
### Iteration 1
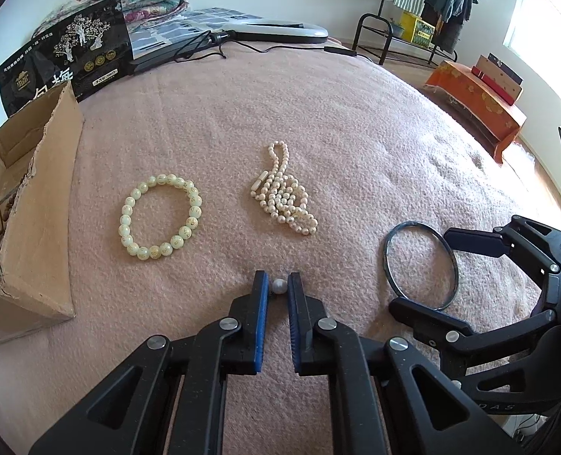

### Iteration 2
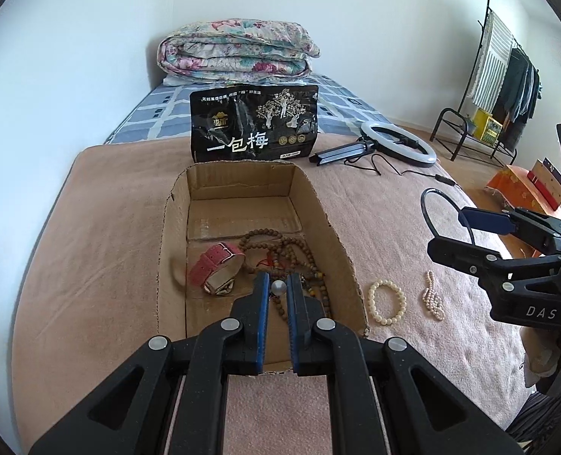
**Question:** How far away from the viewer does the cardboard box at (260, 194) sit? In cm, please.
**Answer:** 35.3 cm

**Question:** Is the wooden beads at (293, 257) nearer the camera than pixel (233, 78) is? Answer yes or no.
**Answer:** Yes

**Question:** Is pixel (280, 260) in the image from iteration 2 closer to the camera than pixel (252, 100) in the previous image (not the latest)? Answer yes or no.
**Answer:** No

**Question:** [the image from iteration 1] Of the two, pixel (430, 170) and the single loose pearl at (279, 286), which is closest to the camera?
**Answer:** The single loose pearl at (279, 286)

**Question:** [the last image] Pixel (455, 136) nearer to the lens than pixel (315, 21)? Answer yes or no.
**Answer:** No

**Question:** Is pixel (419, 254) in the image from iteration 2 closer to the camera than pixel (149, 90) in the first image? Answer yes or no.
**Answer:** No

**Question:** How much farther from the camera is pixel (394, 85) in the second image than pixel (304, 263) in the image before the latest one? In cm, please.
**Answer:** 136.3 cm

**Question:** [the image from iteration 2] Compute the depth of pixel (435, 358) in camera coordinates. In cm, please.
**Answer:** 20.9 cm

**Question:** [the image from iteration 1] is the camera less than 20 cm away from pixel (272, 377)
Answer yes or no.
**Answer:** Yes

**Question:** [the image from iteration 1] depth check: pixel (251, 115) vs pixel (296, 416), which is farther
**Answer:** Pixel (251, 115)

